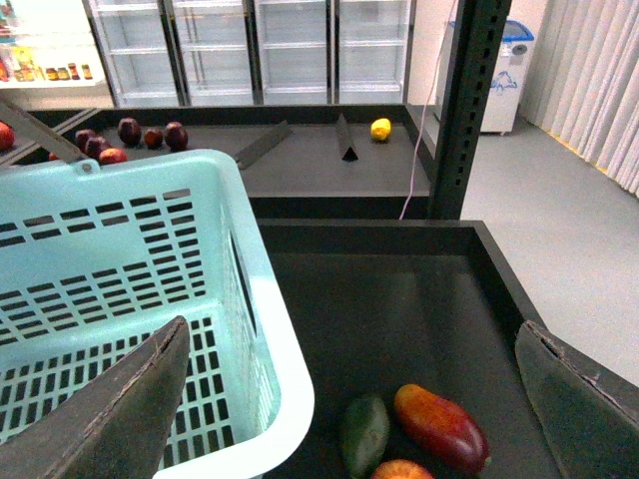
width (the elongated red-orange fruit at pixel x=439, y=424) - 6 centimetres.
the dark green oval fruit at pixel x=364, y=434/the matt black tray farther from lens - The matt black tray.
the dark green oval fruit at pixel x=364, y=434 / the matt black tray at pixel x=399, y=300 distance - 30 centimetres.
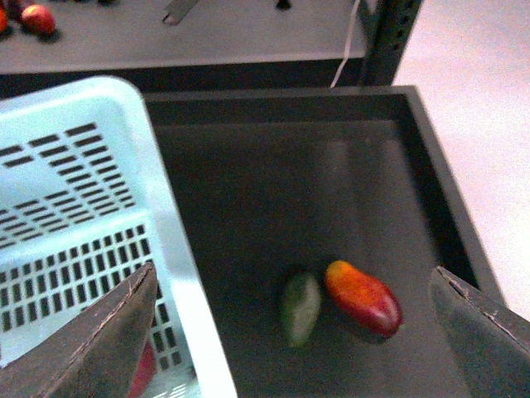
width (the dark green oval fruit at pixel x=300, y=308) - 6 centimetres.
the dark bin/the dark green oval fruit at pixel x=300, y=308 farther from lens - The dark bin.
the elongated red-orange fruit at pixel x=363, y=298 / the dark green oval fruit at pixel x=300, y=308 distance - 9 centimetres.
